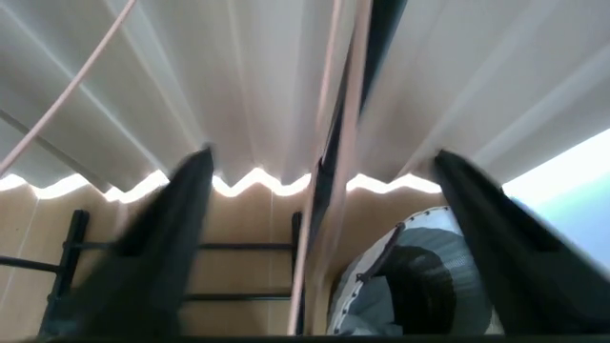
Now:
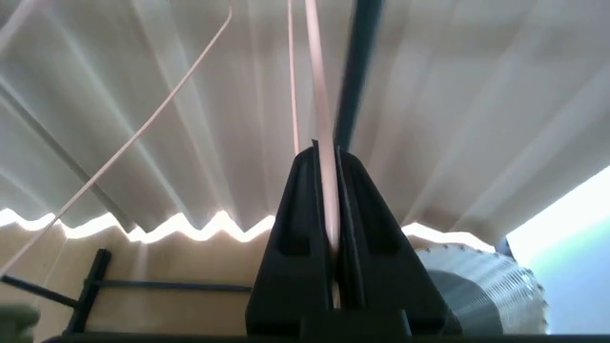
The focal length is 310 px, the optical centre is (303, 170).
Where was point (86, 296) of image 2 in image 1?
[67, 260]
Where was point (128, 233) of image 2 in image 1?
[104, 193]
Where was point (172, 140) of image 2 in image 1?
[135, 95]
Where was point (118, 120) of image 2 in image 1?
[64, 72]
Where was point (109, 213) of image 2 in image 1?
[77, 174]
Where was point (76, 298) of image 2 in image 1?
[57, 263]
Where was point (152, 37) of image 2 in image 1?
out of view
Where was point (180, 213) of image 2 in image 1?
[158, 171]
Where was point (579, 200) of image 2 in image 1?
[588, 155]
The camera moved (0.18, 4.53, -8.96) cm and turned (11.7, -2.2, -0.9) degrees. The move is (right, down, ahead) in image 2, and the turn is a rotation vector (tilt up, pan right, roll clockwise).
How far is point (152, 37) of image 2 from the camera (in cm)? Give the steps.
In image 1: out of view, so can't triangulate
Depth ≈ 53.3 cm
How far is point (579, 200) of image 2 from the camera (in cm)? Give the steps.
In image 1: (588, 155)
Lens distortion: small
Without the rotation = (588, 155) rotated by (-11.7, 2.2, 0.9) degrees = (614, 224)
Parallax in x = 614 - 579 = 35 px
Pixels from centre = 614 - 303 = 311 px
Depth = (focal length × move right - pixels from centre × move ahead) / parallax = (310 × 0.18 - 311 × (-8.96)) / 35 = (55.8 - (-2786.56)) / 35 = 2842.36 / 35 = 81.2 cm
